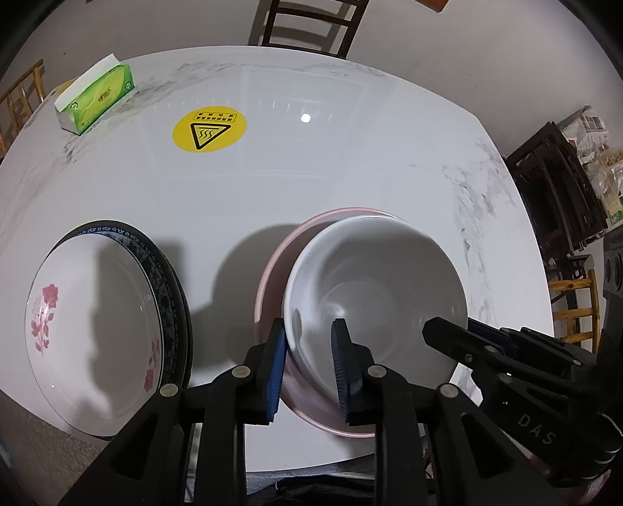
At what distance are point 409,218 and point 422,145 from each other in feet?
0.60

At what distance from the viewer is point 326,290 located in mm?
163

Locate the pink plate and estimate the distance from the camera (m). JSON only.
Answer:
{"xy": [272, 272], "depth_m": 0.130}

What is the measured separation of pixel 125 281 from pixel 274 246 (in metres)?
0.15

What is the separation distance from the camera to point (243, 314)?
19.7 centimetres

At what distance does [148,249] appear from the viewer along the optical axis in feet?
0.56

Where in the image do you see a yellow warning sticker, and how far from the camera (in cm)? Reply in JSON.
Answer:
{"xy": [208, 130], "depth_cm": 26.1}

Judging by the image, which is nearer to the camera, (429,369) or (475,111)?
(429,369)

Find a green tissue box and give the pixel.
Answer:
(95,99)

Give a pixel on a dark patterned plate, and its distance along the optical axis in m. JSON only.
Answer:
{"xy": [170, 280], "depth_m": 0.167}

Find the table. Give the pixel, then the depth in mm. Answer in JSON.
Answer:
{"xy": [351, 155], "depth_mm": 298}

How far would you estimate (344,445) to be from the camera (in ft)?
0.56

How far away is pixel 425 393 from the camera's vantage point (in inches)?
2.57

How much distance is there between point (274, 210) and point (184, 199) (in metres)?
0.10

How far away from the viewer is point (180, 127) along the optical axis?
9.98 inches

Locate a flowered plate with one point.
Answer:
(88, 320)

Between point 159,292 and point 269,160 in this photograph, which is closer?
point 159,292

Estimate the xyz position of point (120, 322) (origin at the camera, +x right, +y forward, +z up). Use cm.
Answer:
(-16.9, 15.8, -5.9)

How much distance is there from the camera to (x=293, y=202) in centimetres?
24.9

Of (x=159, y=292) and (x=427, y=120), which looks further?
(x=427, y=120)

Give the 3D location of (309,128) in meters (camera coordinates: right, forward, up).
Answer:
(-0.003, 0.300, 0.171)

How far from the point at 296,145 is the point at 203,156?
11.4 centimetres

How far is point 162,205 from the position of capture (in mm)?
212
